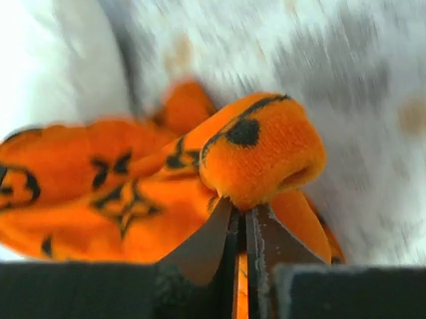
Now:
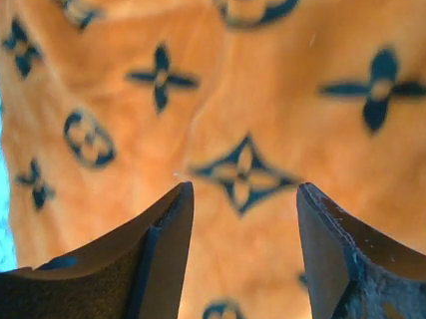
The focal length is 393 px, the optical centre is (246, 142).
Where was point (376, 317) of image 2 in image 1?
on the gripper
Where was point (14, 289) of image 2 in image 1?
on the gripper
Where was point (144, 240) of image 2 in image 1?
on the gripper
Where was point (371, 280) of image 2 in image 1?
on the gripper
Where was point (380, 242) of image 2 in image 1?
on the gripper
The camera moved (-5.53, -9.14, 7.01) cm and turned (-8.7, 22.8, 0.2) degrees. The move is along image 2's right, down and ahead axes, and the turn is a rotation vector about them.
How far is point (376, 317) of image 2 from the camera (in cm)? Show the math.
Match in image 1: it moves with the camera, so can't triangulate
Depth ~ 6.1 cm
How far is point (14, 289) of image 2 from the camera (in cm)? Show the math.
Match in image 1: it moves with the camera, so can't triangulate
Depth ~ 4.3 cm
